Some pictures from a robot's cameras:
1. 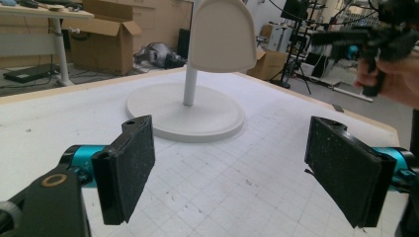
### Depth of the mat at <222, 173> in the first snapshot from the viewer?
0.27 metres.

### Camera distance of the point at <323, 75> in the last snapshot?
3.51 metres.

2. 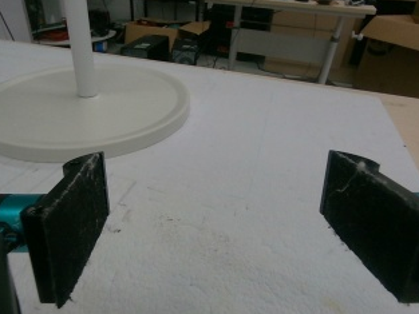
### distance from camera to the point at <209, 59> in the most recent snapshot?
2.66 metres.

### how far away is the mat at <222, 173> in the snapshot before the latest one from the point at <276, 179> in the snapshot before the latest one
0.07 metres.

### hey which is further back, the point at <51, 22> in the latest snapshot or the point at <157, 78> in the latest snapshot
The point at <51, 22> in the latest snapshot.

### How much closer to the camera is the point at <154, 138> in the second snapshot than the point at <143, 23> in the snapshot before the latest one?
2.62 metres.

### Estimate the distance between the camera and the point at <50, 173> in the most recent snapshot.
0.20 metres.

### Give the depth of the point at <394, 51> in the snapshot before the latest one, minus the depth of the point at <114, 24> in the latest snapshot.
-2.86 metres.

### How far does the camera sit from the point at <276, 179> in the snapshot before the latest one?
0.27 metres.

